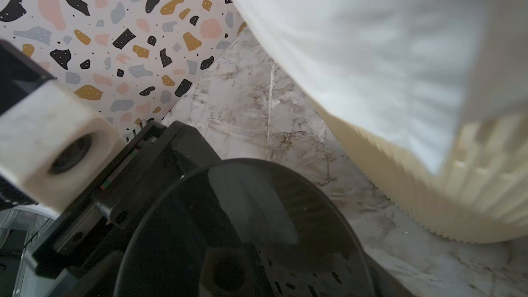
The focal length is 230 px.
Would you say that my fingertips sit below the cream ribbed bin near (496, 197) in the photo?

Yes.

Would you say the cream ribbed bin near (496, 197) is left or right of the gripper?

It's right for the cream ribbed bin near (496, 197).

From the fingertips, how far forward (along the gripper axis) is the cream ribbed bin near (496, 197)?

It's 0.4 inches.

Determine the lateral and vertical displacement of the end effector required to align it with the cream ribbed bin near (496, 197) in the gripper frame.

Move the gripper 4.2 inches to the right and 0.9 inches up.

